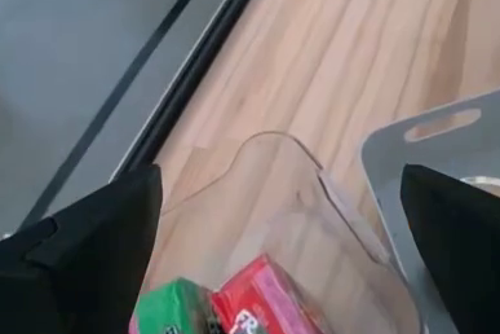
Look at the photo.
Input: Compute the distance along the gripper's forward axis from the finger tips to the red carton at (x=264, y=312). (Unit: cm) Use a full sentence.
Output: The remaining forward travel before the fingers are even with the red carton at (x=264, y=312) is 7.4 centimetres.
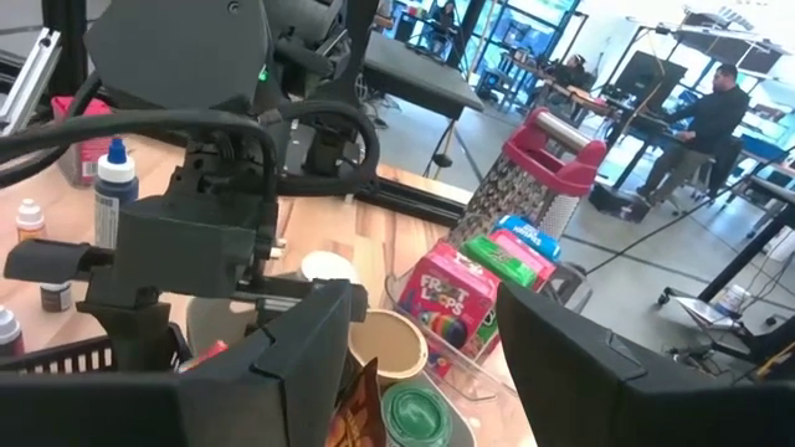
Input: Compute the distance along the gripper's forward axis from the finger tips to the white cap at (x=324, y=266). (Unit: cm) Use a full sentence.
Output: The remaining forward travel before the fingers are even with the white cap at (x=324, y=266) is 18.6 centimetres.
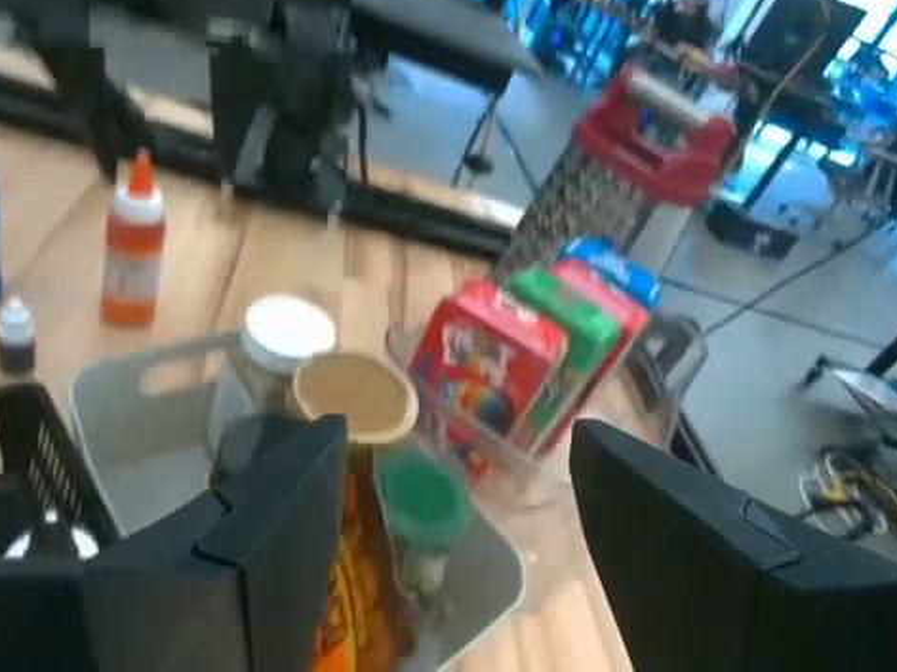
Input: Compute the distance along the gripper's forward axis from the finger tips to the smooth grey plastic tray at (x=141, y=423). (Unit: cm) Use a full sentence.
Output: The remaining forward travel before the fingers are even with the smooth grey plastic tray at (x=141, y=423) is 18.6 centimetres.
